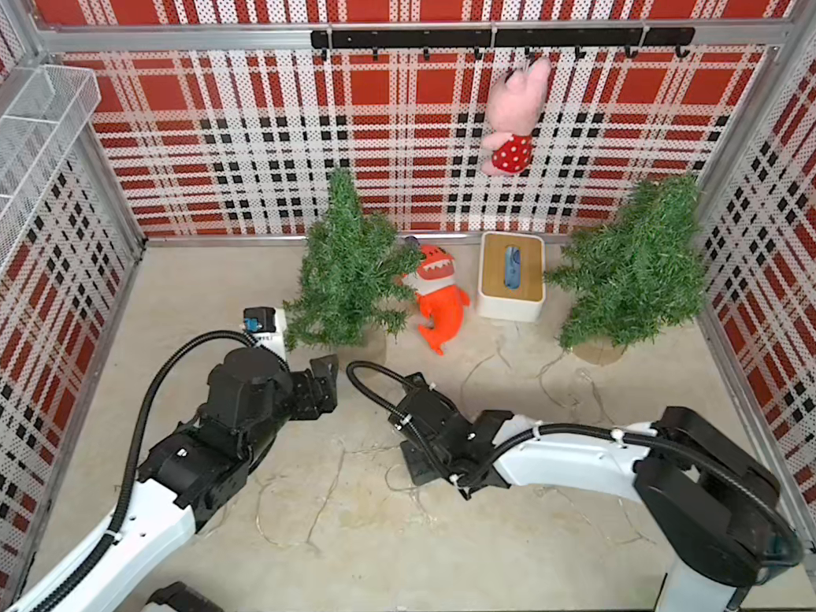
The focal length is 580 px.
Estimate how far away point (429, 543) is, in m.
0.836
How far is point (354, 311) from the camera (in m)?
0.911
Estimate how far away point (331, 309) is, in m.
0.820
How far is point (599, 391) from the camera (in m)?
0.995
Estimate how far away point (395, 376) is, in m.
0.802
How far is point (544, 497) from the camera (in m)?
0.877
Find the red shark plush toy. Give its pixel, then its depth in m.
(444, 303), 1.077 m
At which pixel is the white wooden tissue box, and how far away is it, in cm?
(512, 284), 108.0 cm
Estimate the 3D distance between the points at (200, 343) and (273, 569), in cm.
37.7
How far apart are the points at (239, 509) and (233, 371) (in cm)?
40.1
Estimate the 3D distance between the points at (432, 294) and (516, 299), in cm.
15.5
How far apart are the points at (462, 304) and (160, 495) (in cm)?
67.2
